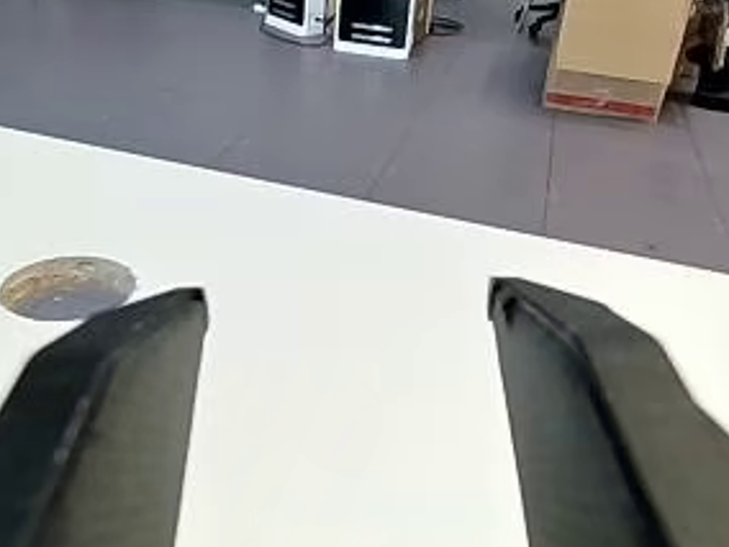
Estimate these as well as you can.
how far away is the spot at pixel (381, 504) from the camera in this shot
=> 24.1 cm
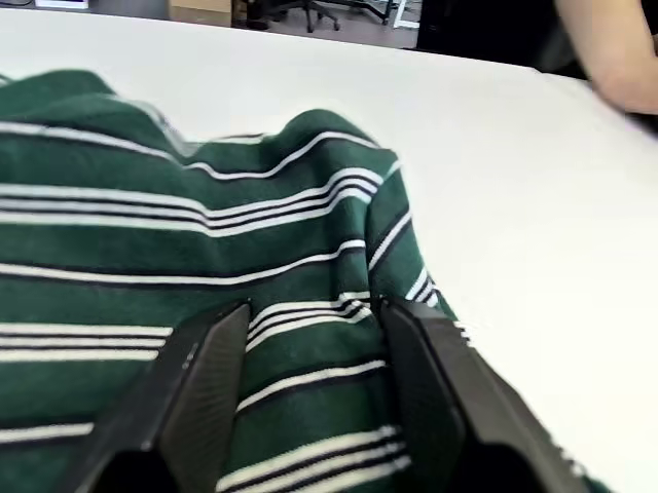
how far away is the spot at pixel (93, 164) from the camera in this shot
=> 9.6 cm
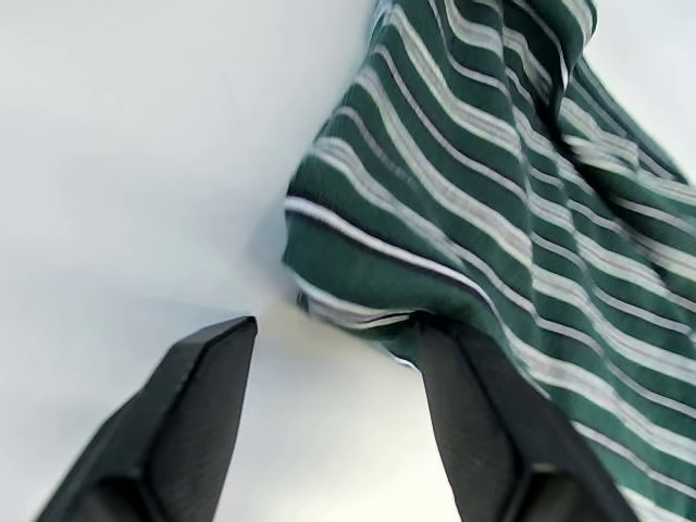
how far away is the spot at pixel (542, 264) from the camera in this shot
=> 16.0 cm
